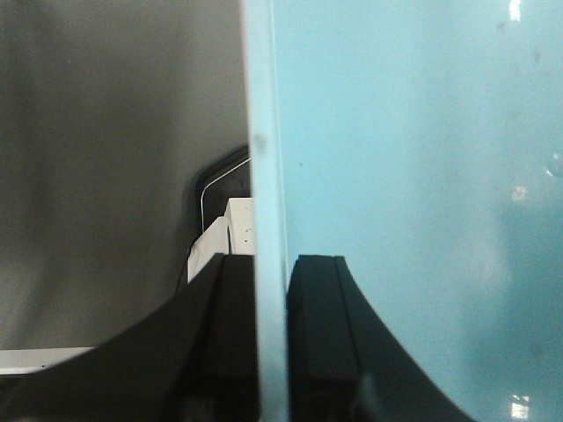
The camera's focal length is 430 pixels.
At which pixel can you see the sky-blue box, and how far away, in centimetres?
422,176, 19 cm

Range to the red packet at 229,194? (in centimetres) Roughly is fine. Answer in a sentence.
This image doesn't seem to have a red packet in it.

